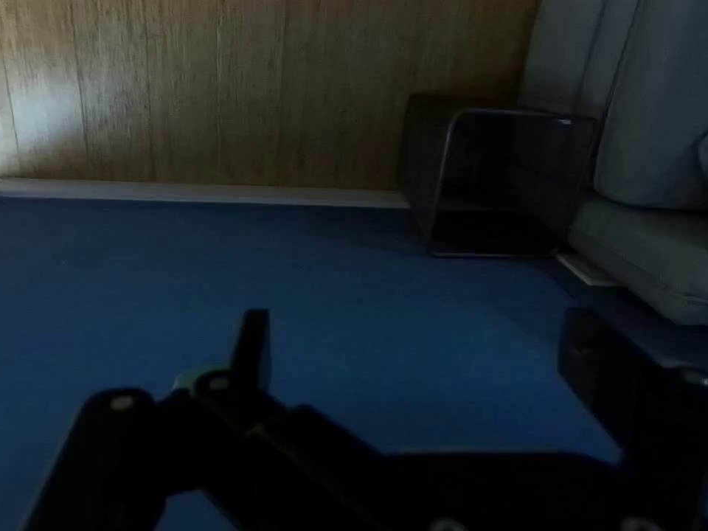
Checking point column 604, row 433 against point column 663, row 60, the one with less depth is point column 604, row 433.
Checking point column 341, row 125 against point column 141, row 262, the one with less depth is point column 141, row 262.
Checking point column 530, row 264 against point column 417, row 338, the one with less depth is point column 417, row 338.
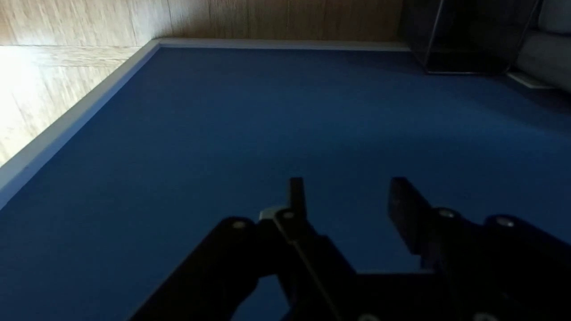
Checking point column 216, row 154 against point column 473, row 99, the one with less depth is point column 216, row 154.
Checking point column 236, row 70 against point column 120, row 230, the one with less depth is point column 120, row 230.
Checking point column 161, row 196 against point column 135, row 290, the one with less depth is point column 135, row 290.
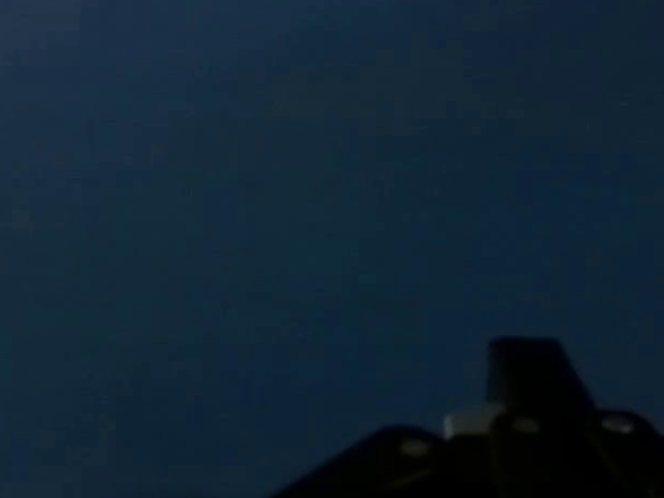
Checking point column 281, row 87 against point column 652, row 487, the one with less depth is point column 652, row 487.
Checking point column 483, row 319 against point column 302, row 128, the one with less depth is point column 483, row 319.
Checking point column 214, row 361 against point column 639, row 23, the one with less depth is point column 214, row 361.
